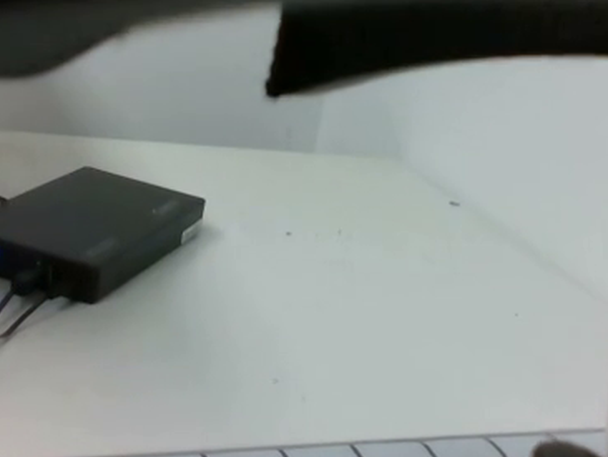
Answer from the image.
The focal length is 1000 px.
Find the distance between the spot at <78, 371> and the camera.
55.8 centimetres

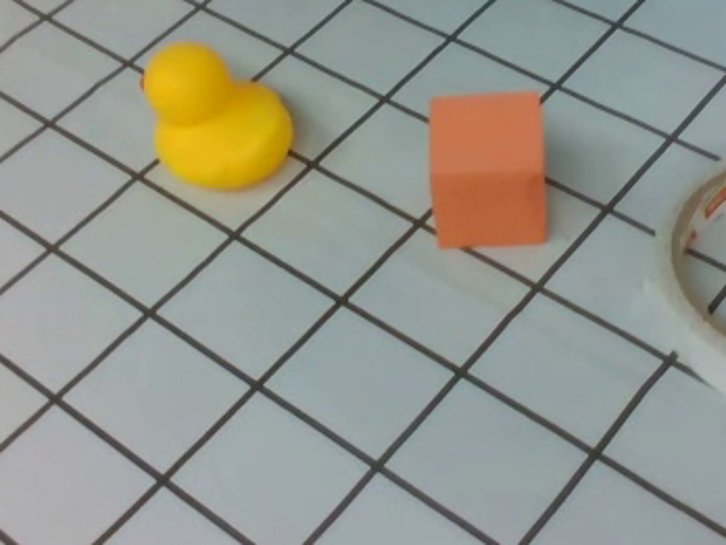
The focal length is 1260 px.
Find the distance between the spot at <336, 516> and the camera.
35.7 centimetres

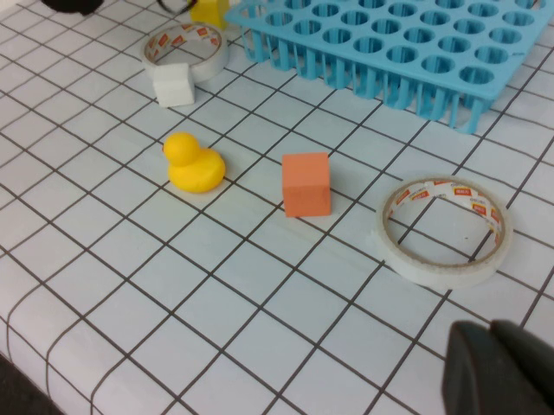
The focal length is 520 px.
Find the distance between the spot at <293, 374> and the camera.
33.1 centimetres

